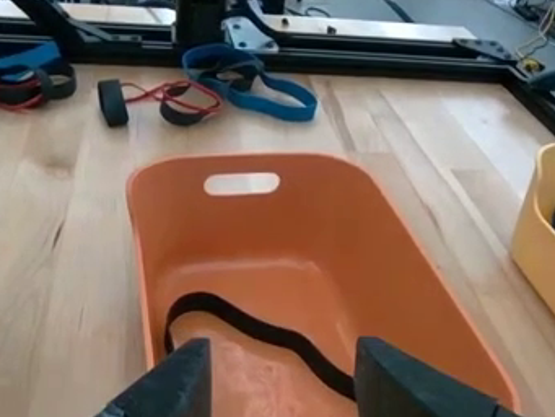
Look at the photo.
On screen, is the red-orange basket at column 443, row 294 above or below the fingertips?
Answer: The red-orange basket at column 443, row 294 appears above the fingertips in the photo.
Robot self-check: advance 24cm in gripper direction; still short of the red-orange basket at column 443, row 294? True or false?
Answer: false
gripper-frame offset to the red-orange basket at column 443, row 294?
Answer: In the end effector's own frame, reaching the red-orange basket at column 443, row 294 takes a move of 0.090m right, 0.040m down and 0.133m forward.
